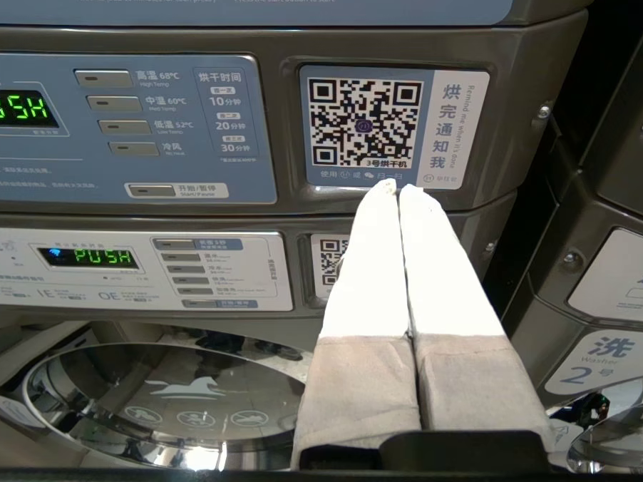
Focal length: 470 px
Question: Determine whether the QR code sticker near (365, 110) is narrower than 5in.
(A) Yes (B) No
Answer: (A) Yes

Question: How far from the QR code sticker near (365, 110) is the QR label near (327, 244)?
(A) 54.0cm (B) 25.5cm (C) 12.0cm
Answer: (C) 12.0cm

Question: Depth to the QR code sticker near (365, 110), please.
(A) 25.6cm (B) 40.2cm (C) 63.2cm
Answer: (A) 25.6cm

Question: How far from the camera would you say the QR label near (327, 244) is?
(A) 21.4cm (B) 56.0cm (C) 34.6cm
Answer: (C) 34.6cm

